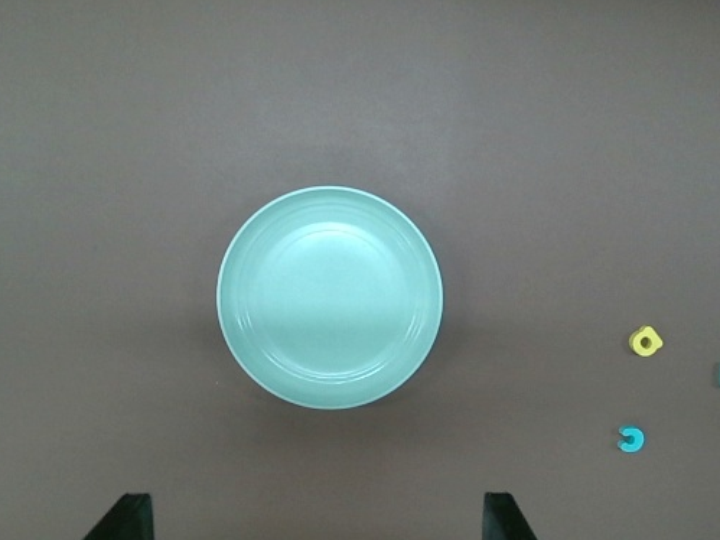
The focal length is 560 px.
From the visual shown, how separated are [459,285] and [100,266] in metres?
0.33

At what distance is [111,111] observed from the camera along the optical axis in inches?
19.63

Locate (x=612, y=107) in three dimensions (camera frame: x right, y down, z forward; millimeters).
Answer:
(226, -145, 506)

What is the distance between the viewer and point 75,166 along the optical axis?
502mm

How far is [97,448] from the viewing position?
1.714 ft

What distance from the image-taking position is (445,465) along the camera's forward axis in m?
0.53

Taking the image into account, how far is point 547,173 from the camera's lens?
50.9 centimetres

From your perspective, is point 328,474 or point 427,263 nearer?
point 427,263

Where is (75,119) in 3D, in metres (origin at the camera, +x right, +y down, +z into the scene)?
(-0.253, -0.134, 0.499)

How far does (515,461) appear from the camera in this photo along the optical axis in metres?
0.53

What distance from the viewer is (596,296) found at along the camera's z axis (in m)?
0.52

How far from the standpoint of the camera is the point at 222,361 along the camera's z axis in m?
0.52

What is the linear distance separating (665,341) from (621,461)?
0.404ft

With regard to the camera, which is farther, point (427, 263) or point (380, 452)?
point (380, 452)

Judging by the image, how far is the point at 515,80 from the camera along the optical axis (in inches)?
19.80

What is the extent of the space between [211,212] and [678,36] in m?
0.44

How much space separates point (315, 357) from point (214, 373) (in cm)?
9.7

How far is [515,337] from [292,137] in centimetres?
27.4

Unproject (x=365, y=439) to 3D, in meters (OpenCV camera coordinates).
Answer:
(0.005, 0.162, 0.526)

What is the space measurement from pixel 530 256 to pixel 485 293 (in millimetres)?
53
